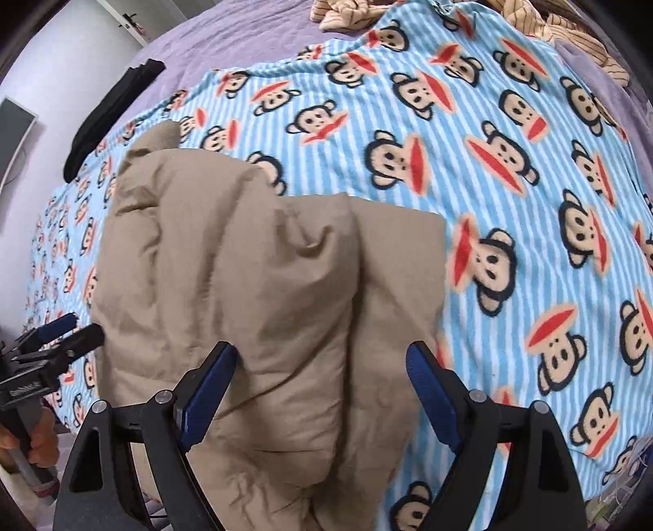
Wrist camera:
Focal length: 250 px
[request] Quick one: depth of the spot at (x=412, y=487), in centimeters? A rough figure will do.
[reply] 15 cm.
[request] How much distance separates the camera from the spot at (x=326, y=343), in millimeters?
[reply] 124 mm.
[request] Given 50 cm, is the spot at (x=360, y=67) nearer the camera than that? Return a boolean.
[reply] True
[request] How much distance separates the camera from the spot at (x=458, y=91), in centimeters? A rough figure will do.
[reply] 20 cm.
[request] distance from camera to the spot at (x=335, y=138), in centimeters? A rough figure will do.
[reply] 23 cm.
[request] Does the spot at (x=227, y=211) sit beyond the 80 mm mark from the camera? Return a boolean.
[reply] True
